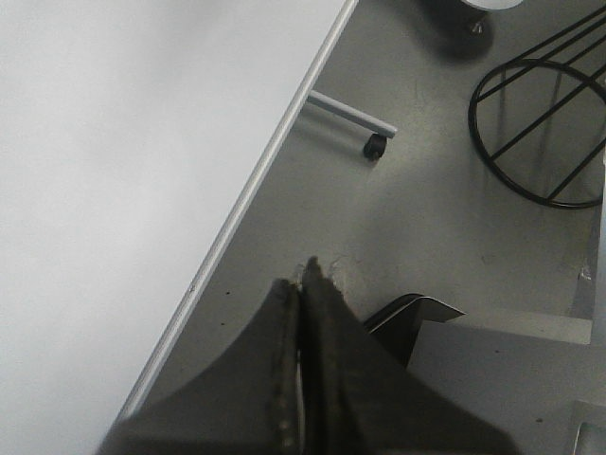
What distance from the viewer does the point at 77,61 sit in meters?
0.274

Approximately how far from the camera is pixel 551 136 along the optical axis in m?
1.349

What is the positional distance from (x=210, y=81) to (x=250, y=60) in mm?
50

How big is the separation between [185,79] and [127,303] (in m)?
0.168

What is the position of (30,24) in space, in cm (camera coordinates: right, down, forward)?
(-14.5, -9.7, 24.9)

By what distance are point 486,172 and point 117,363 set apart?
1150mm

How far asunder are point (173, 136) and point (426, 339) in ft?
2.271

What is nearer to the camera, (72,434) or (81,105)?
(81,105)

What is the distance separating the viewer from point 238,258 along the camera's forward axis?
3.606ft

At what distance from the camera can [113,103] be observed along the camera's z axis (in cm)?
29.8

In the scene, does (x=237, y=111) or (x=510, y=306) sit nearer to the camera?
(x=237, y=111)

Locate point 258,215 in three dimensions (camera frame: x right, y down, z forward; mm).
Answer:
(-111, 23, 1150)

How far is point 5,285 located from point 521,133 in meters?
1.347

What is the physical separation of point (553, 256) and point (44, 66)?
1.246 m

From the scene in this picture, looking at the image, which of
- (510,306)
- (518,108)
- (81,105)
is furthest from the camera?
(518,108)

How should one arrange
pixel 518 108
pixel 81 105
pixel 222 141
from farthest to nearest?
1. pixel 518 108
2. pixel 222 141
3. pixel 81 105

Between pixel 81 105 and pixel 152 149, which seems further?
pixel 152 149

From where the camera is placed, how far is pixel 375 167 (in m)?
1.245

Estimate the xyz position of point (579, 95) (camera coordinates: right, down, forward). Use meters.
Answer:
(0.836, -0.336, 1.417)

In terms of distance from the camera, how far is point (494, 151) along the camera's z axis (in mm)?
1309

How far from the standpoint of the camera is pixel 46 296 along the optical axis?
28.5 centimetres

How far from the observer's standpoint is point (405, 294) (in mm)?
1119

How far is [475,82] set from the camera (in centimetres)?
139.3
